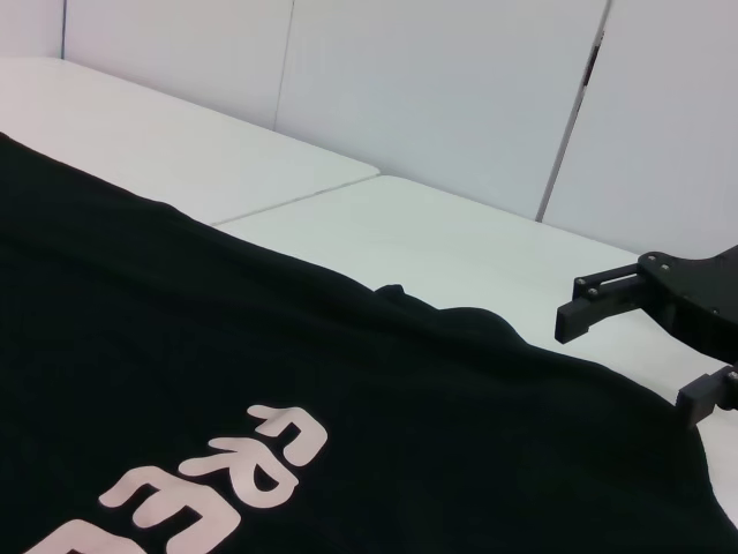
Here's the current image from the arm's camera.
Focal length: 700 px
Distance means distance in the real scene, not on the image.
how far apart the point at (281, 350) and the point at (250, 49)
Tell me briefly.
Answer: Estimated: 63.5 centimeters.
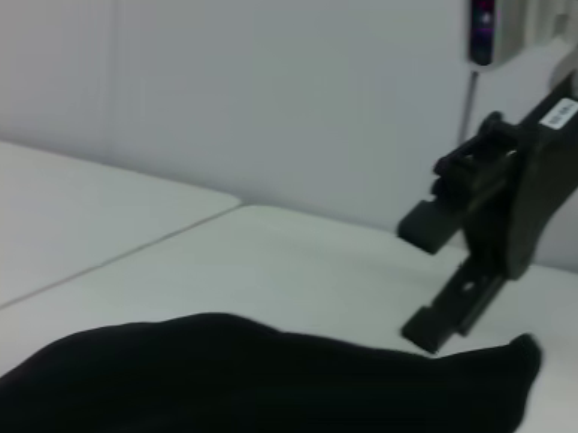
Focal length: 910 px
how far apart the point at (129, 32) and the point at (516, 306)
Tell me briefly.
Answer: Estimated: 49.1 centimeters.
